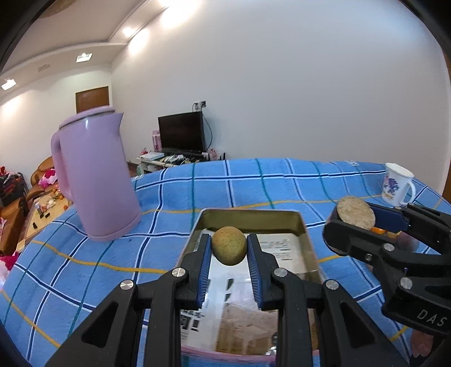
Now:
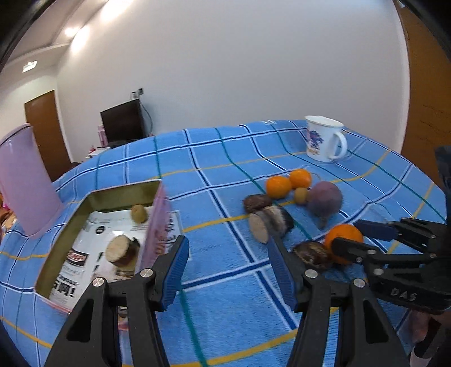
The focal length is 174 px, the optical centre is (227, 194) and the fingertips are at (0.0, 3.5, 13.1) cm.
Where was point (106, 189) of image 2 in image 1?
[231, 210]
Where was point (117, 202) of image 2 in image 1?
[237, 225]
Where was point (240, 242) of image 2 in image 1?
[362, 273]
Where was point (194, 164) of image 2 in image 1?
[298, 195]
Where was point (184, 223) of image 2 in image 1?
[317, 254]
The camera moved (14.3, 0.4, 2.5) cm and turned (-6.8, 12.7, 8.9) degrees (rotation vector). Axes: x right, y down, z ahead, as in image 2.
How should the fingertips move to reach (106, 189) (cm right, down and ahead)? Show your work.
Match in image 1: (231, 210)
Lens distortion: too large to triangulate
Depth by eye ≈ 23.1 cm
Right of the camera ≈ -19.4 cm
Down from the camera ≈ -0.8 cm
From the fingertips = (right, down, depth) - fingertips = (-19.4, -0.8, 23.1) - (0.0, 3.5, 13.1) = (-19.4, -4.3, 10.0) cm
If I closed now, would that point be between the fingertips? no
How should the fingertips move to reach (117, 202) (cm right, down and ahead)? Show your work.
Match in image 1: (237, 225)
Lens distortion: too large to triangulate
Depth by eye ≈ 24.7 cm
Right of the camera ≈ -18.3 cm
Down from the camera ≈ 1.3 cm
From the fingertips = (right, down, depth) - fingertips = (-18.3, 1.3, 24.7) - (0.0, 3.5, 13.1) = (-18.3, -2.2, 11.6) cm
If I closed now, would that point be between the fingertips? no
